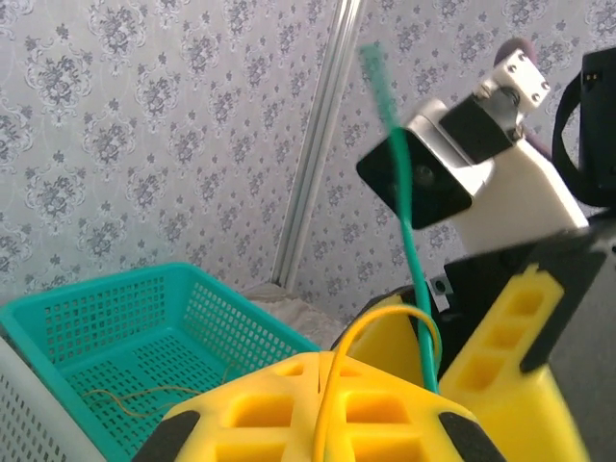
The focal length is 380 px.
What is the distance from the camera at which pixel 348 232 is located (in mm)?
807

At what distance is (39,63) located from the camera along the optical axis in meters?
0.37

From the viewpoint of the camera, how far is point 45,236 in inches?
17.31

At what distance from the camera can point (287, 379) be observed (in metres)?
0.07

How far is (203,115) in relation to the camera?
56.1 cm

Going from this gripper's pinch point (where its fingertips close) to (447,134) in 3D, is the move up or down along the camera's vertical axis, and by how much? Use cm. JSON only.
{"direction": "up", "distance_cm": 6.9}

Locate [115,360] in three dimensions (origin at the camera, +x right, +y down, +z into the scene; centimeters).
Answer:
(-27.3, 17.8, 51.7)

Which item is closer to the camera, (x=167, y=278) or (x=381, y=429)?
(x=381, y=429)

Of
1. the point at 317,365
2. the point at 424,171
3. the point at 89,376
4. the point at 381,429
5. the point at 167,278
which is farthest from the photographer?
the point at 167,278

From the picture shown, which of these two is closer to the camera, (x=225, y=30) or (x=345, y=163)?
(x=225, y=30)

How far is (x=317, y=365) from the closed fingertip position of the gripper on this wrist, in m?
0.01

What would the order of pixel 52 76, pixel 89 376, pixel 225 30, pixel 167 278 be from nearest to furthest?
1. pixel 52 76
2. pixel 89 376
3. pixel 225 30
4. pixel 167 278

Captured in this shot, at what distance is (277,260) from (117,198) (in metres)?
0.43

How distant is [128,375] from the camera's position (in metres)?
0.50

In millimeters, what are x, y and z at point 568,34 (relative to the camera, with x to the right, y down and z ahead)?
(381, -294, 557)

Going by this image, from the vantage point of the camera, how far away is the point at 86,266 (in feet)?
1.63

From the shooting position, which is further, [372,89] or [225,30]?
[372,89]

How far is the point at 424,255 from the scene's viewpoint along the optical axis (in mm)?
722

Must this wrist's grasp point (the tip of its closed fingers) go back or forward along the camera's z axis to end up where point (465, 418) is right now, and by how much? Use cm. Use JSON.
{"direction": "back", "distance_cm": 3.1}

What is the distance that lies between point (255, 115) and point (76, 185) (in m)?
0.31

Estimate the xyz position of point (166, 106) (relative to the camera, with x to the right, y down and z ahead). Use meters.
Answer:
(-0.196, -0.169, 0.506)

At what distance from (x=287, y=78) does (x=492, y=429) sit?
2.247 feet

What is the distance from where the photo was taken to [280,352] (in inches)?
20.19

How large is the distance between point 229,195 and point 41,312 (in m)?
0.33

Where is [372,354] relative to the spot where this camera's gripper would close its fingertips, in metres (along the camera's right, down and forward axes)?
(0.022, 0.013, 0.056)

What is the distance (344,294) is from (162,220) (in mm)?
426

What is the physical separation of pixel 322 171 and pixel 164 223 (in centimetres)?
36.7
